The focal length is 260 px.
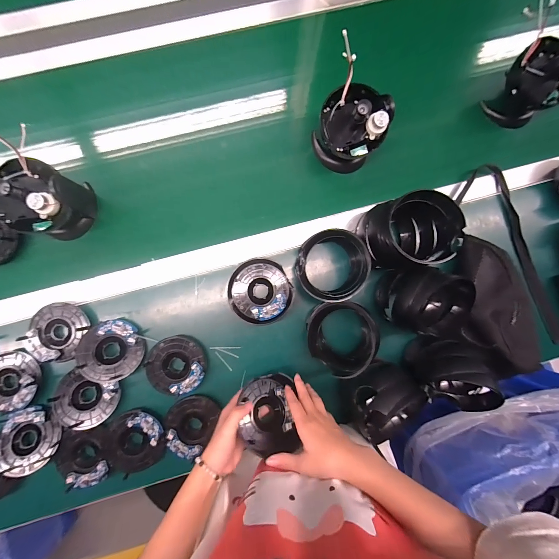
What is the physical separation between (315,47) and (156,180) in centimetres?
52.1

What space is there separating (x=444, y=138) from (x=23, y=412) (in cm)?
97.6

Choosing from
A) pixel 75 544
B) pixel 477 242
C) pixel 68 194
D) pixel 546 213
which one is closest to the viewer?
pixel 68 194

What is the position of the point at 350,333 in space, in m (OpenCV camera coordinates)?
(0.133, 0.102, 0.488)

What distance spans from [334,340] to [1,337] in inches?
24.22

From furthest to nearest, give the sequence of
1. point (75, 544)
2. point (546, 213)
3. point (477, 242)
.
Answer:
point (75, 544) → point (546, 213) → point (477, 242)

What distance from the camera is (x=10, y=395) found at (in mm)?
441

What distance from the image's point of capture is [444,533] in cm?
26.4

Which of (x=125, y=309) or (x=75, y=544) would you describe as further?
(x=75, y=544)

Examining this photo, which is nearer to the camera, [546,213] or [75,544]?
[546,213]

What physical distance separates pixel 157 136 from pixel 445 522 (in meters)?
0.721

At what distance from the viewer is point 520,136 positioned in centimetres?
61.6

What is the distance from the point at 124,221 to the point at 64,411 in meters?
0.356

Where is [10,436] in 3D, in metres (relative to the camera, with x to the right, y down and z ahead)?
(-0.458, 0.268, 0.444)

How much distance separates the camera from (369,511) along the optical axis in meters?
0.268

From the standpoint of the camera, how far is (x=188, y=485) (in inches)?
13.01

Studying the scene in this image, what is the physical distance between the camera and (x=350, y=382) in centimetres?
45.6

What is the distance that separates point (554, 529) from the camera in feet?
0.761

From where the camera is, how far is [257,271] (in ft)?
1.571

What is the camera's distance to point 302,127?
505mm

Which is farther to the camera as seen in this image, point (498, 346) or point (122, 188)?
point (122, 188)

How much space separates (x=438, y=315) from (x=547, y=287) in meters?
0.245

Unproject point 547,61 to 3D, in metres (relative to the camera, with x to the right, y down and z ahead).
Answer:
(0.471, -0.383, 0.457)
